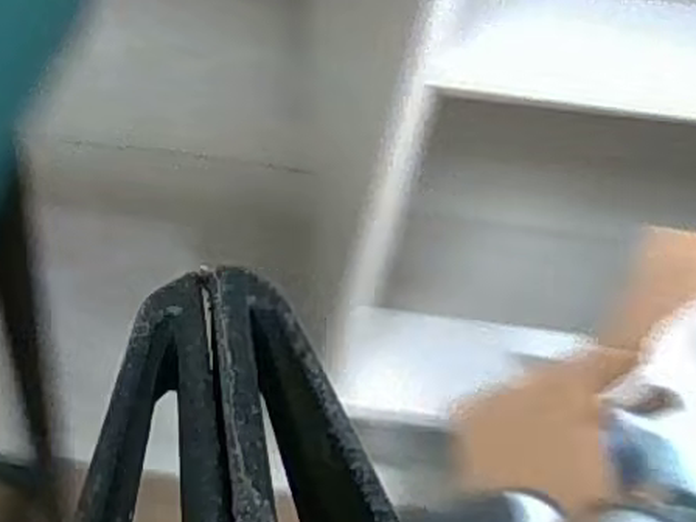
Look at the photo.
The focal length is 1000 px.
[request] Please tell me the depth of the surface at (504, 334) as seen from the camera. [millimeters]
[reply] 1084 millimeters.
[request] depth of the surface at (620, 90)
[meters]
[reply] 0.77 meters.
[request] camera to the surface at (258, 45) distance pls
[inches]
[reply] 71 inches.
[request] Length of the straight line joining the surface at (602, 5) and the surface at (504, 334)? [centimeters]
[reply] 35 centimeters.
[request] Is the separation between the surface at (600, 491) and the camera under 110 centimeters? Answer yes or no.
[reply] Yes.
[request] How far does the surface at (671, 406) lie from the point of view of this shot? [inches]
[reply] 33 inches.
